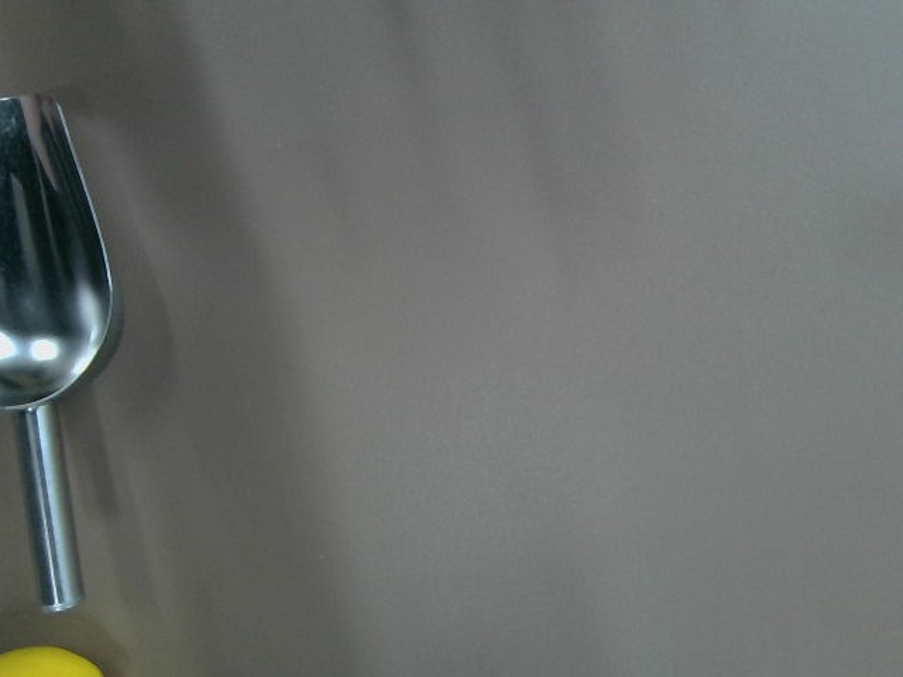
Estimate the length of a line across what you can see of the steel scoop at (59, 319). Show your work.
True span ≈ 23.3 cm
Edge pixels: (59, 106), (59, 610)
Span in the image = 610 - 106 = 504 px
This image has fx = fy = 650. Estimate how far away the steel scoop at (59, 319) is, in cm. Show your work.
Distance = focal length × true span / span in the image = 650 × 23.3 / 504 = 30.0 cm
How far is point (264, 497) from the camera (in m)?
0.349
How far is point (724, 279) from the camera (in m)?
0.331
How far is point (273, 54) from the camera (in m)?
0.312
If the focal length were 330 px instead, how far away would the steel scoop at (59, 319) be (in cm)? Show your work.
Distance = focal length × true span / span in the image = 330 × 23.3 / 504 = 15.3 cm
